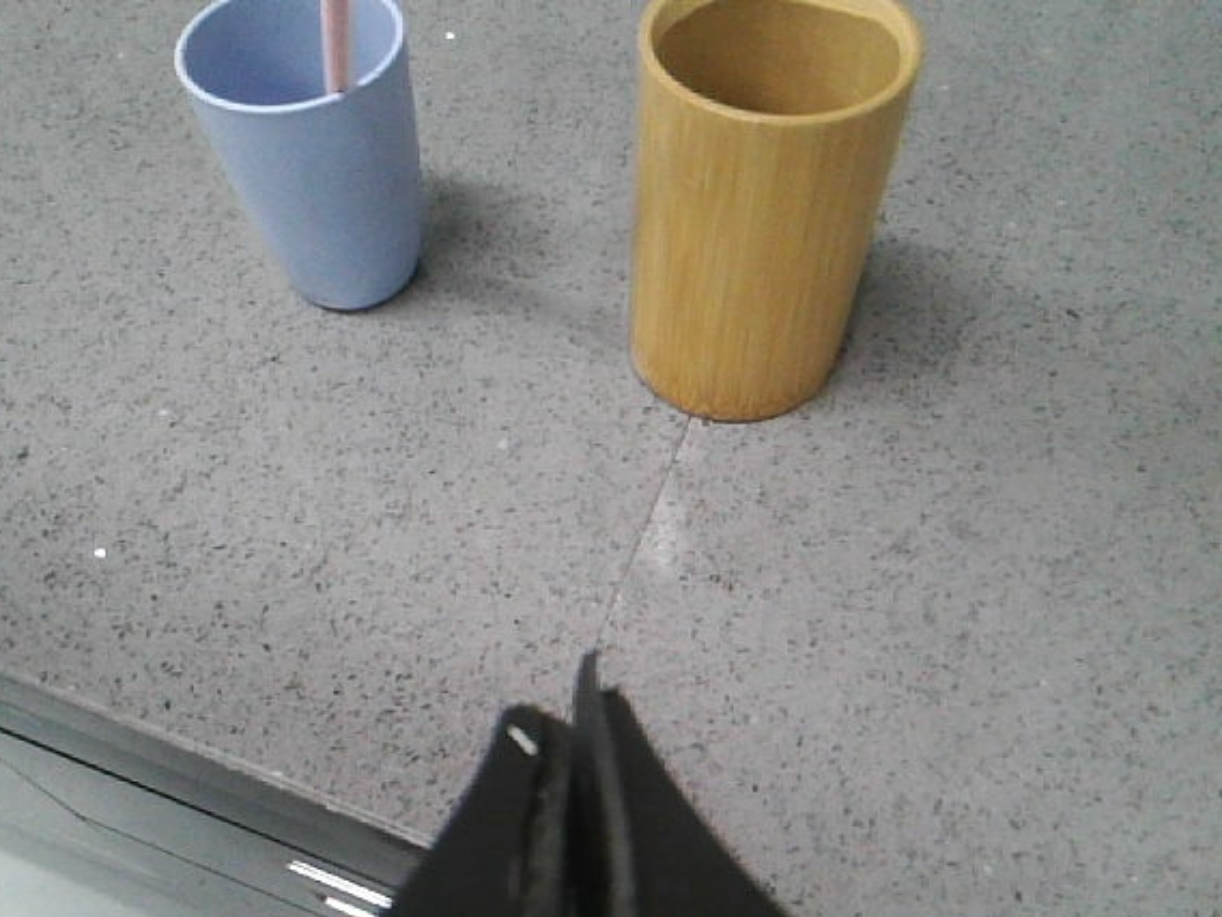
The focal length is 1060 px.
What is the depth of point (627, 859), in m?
0.081
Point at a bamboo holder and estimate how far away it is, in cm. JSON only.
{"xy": [773, 97], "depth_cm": 36.2}
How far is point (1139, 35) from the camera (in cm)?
51.6
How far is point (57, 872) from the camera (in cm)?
112.0
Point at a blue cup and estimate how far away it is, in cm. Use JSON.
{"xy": [323, 171], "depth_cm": 36.3}
